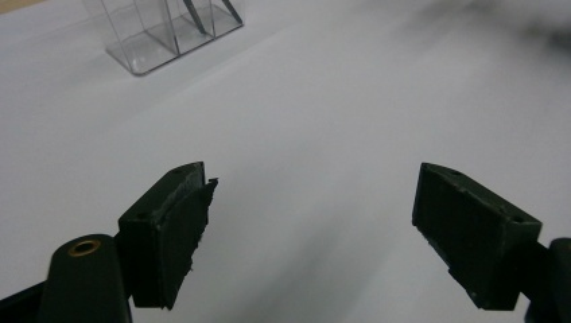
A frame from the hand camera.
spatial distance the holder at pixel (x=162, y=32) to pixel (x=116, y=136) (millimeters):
96
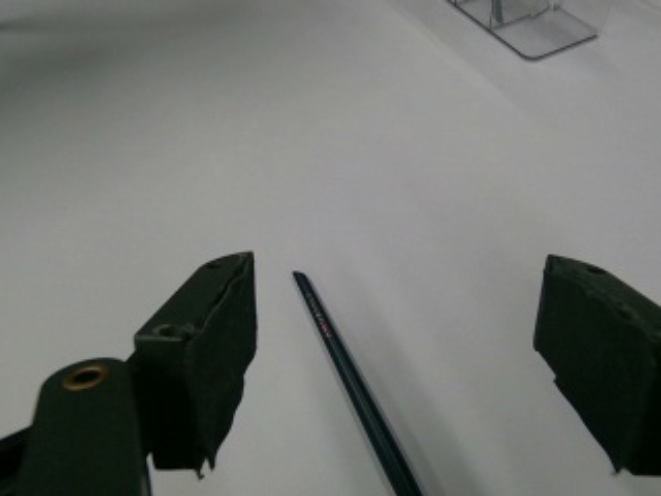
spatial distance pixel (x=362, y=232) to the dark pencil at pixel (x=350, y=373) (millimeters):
70
